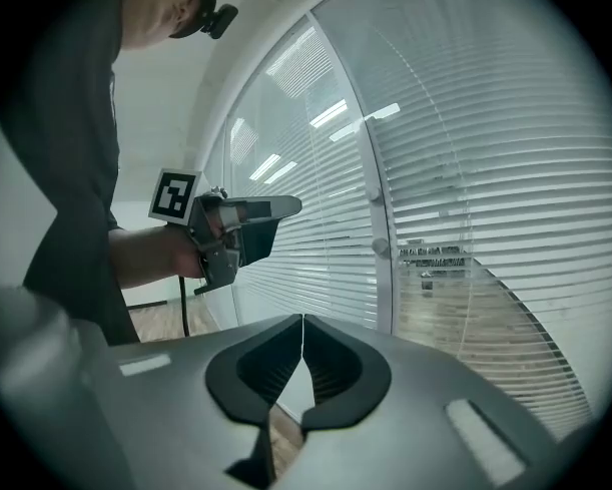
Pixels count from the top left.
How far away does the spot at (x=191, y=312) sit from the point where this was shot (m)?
1.889 m
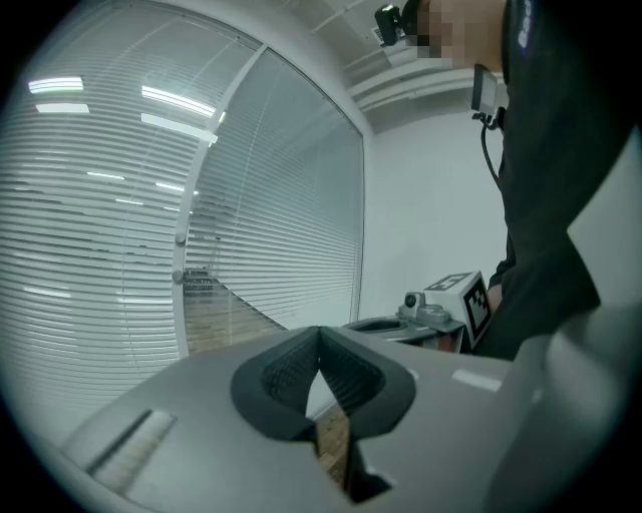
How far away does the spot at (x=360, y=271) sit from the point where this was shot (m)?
1.032 m
